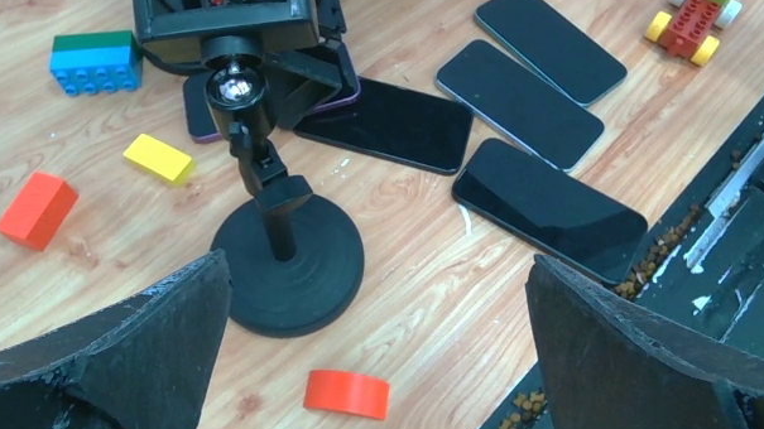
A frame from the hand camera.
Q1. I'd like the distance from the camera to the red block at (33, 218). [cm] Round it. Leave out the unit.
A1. 38

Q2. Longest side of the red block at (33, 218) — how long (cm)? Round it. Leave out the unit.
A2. 5

